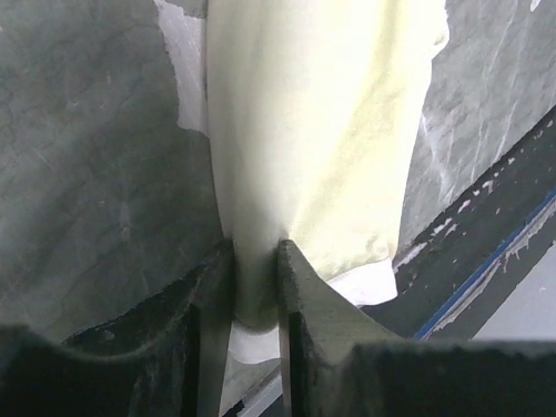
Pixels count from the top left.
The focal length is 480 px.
(1) I need to know which is nearer the camera, pixel (503, 230) or pixel (125, 168).
Solution: pixel (125, 168)
(2) What is the distance between the camera and pixel (133, 338)? Answer in cm.
Solution: 7.4
(3) How far does pixel (22, 22) lie from the point of view of this shot? Answer in cm.
Solution: 9.3
(4) Any idea how far pixel (501, 92) is from pixel (133, 338)? Answer in cm.
Solution: 21.2
(5) When you look at this photo, can you tell me which of the two, pixel (456, 305) or pixel (428, 216), is positioned farther away from the camera that took it?
Solution: pixel (456, 305)
(6) Taking depth into account, what's the distance between pixel (456, 305) and pixel (428, 216)? Answer in cm.
Solution: 7.8
(7) Distance of pixel (22, 22) relative to pixel (503, 230)? Answer in cm.
Solution: 26.9
(8) Work out how far pixel (501, 92) is from the camera's viewpoint. Answer in cm.
Solution: 22.6
